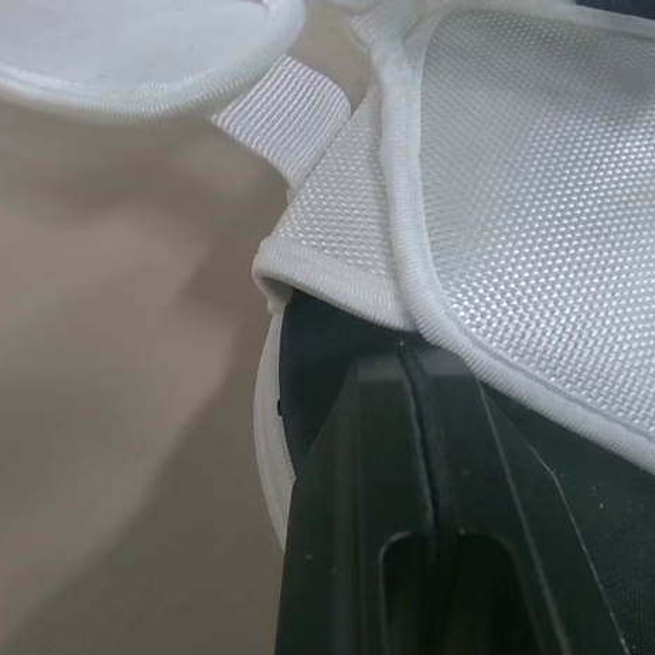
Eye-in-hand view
### Judging by the image, how wide do you think the thin white strap at (287, 119) is?
It measures about 0.7in.

### distance from camera to the thin white strap at (287, 119)?
About 4.2in.

